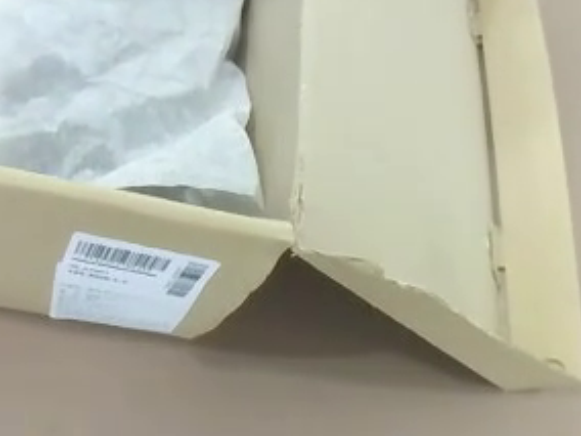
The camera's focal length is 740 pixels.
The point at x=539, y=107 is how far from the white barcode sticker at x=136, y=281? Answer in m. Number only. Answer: 0.299
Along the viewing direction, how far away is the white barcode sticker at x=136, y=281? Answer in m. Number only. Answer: 0.255
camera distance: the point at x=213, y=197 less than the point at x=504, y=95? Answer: Yep
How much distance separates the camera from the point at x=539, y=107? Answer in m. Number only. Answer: 0.448
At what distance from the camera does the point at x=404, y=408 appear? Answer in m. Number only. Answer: 0.358
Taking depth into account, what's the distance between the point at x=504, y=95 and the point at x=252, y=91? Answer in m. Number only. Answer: 0.223
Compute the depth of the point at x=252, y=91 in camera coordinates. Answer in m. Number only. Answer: 0.306
